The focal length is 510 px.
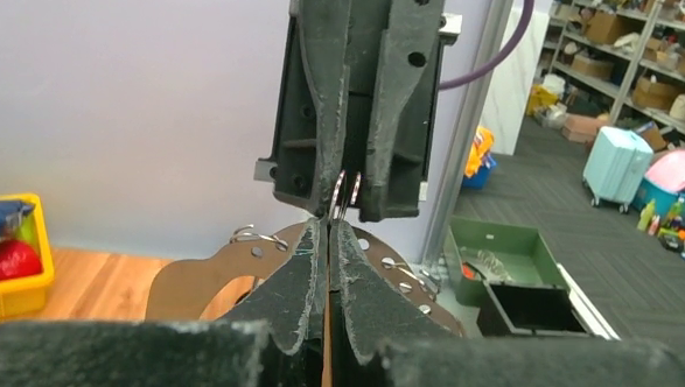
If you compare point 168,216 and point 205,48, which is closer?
point 205,48

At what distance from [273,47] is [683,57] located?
4.73 m

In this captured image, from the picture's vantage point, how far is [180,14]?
29.06 inches

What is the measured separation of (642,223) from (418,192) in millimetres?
3675

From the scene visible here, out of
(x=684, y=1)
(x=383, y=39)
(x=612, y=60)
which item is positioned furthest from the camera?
(x=612, y=60)

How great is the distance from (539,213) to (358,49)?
326.6 cm

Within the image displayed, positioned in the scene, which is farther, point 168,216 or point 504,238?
point 504,238

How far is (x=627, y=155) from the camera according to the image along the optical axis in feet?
11.09

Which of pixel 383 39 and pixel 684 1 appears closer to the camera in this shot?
pixel 383 39

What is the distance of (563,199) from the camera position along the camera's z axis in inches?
138.42

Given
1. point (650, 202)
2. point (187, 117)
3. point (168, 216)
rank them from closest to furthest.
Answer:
1. point (187, 117)
2. point (168, 216)
3. point (650, 202)

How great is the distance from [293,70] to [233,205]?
69.9cm

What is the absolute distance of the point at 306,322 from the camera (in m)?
0.08

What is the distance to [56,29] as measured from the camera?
0.73m

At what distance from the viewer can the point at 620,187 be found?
11.413 feet

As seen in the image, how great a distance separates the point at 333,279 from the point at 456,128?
0.78 meters

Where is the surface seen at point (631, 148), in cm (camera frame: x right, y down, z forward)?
(192.3, -30.1, 336.3)

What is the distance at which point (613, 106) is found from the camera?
4728mm

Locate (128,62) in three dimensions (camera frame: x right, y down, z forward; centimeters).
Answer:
(-33.1, -20.3, 76.3)

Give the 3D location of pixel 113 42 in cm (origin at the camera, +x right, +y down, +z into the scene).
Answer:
(-34.8, -23.0, 74.8)

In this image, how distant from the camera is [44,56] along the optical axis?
747 mm

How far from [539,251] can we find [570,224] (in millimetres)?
2431

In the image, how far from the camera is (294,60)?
21.9cm
